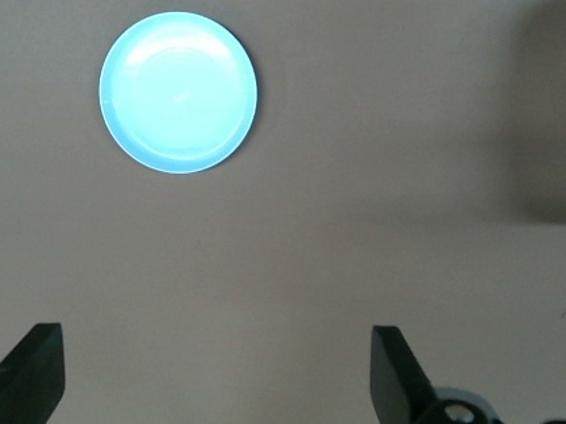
Let's figure out how wide the blue plate located at <178, 85> is. Round it. Don't use digits. Answer: Seven inches
What is the distance between the camera and the blue plate located at <178, 85>? Round it. Don't use digits. Answer: Twenty-four inches
